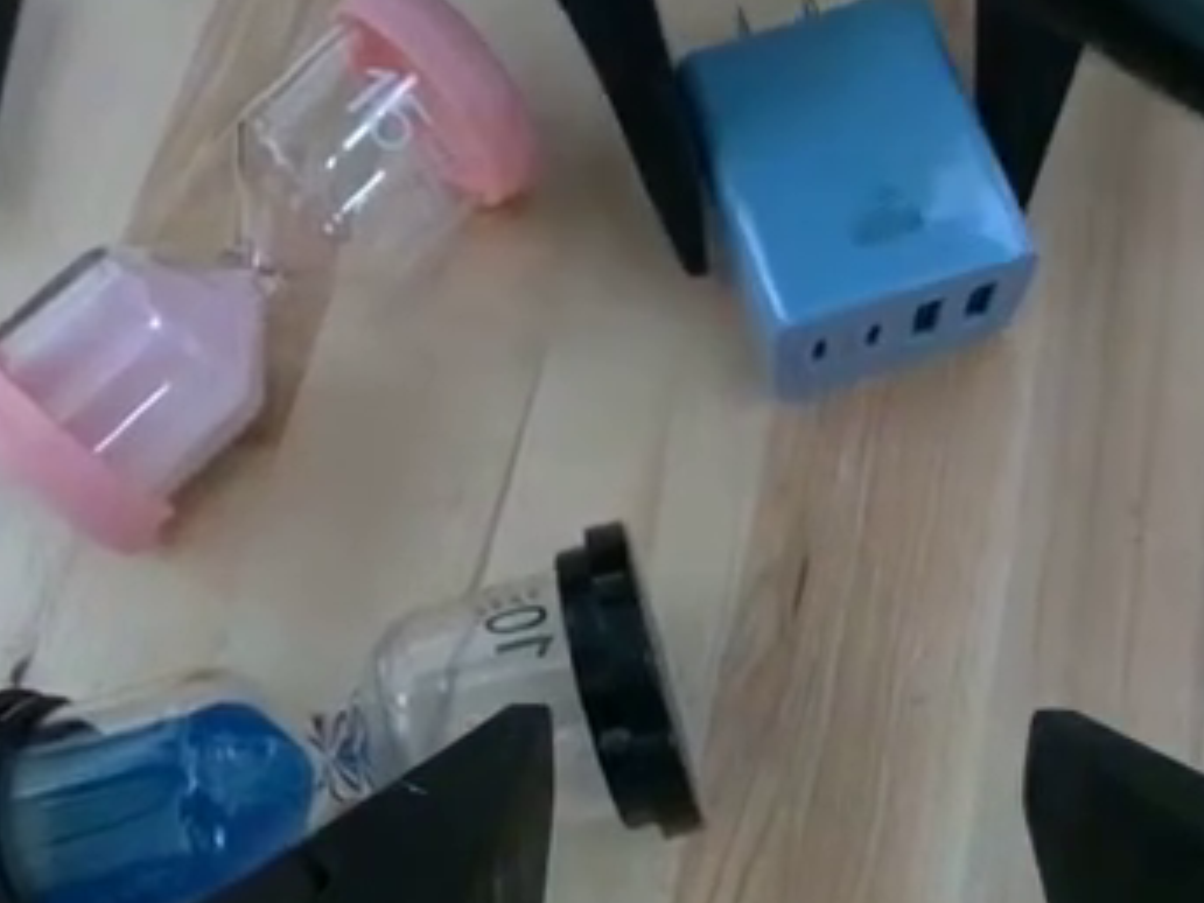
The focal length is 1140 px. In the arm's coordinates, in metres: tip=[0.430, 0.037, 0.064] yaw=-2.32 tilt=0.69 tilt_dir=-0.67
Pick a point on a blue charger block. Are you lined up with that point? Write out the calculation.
Blue charger block: at (873, 222)
Spot straight below the gripper: (782, 826)
Error right in the picture ≈ 0.017 m
Error up in the picture ≈ 0.091 m
Picture right, in the arm's axes = (cos(yaw), sin(yaw)) = (cos(-2.32), sin(-2.32)) = (-0.681, -0.732)
Picture up, in the arm's axes = (-sin(yaw), cos(yaw)) = (0.732, -0.681)
Move = error right * picture right + error up * picture up = 0.017 * (-0.681, -0.732) + 0.091 * (0.732, -0.681) = (0.055, -0.074) m
Goal = tip + move = (0.430, 0.037) + (0.055, -0.074) = (0.485, -0.037) m
Distance to move = sqrt(0.055^2 + (-0.074)^2) = 0.092 m
Lined up (within 0.02 m)? 0.092 >= 0.02, so no
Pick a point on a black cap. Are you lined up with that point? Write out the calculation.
Black cap: at (600, 589)
Spot straight below the gripper: (782, 826)
Error right in the picture ≈ -0.024 m
Error up in the picture ≈ 0.027 m
Picture right, in the arm's axes = (cos(yaw), sin(yaw)) = (cos(-2.32), sin(-2.32)) = (-0.681, -0.732)
Picture up, in the arm's axes = (-sin(yaw), cos(yaw)) = (0.732, -0.681)
Move = error right * picture right + error up * picture up = -0.024 * (-0.681, -0.732) + 0.027 * (0.732, -0.681) = (0.036, -0.001) m
Goal = tip + move = (0.430, 0.037) + (0.036, -0.001) = (0.466, 0.036) m
Distance to move = sqrt(0.036^2 + (-0.001)^2) = 0.036 m
Lined up (within 0.02 m)? 0.036 >= 0.02, so no
